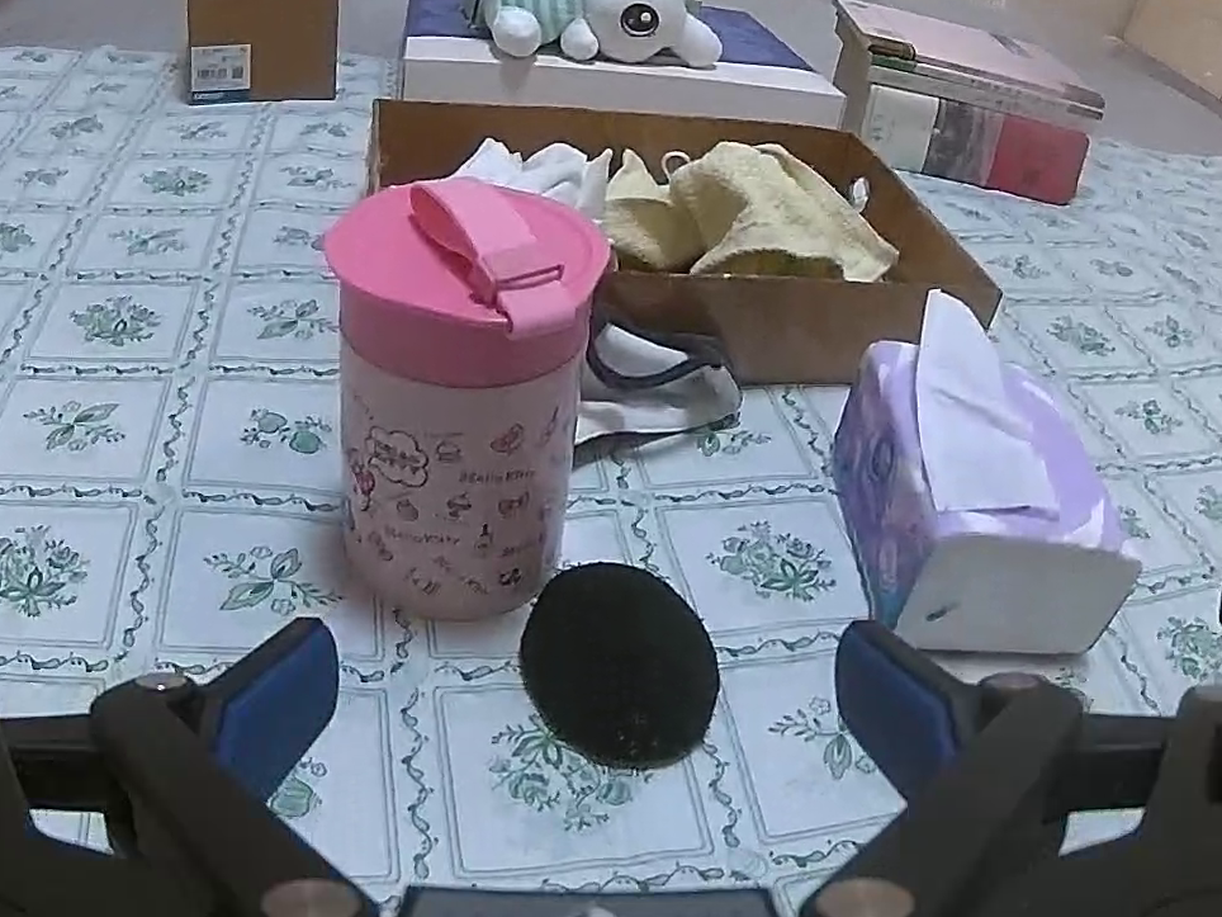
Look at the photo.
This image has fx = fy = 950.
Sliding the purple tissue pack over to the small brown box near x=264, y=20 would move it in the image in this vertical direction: up.
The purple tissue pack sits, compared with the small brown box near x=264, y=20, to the right in the photo.
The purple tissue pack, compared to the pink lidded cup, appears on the right side in the image.
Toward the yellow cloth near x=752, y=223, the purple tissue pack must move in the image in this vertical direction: up.
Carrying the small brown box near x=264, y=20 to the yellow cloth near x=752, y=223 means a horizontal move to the right in the frame.
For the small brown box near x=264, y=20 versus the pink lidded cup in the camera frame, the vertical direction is up.
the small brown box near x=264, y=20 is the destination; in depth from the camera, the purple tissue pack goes farther
